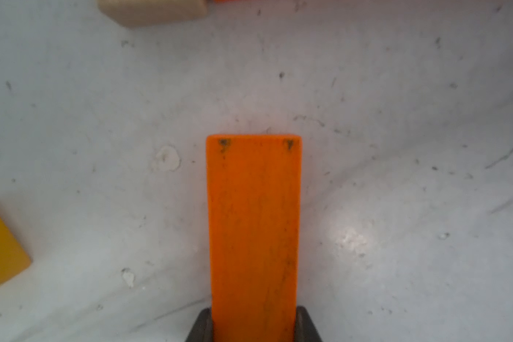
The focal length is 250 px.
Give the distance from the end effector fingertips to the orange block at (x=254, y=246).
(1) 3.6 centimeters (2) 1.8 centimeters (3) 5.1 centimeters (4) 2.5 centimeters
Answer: (1) 3.6 centimeters
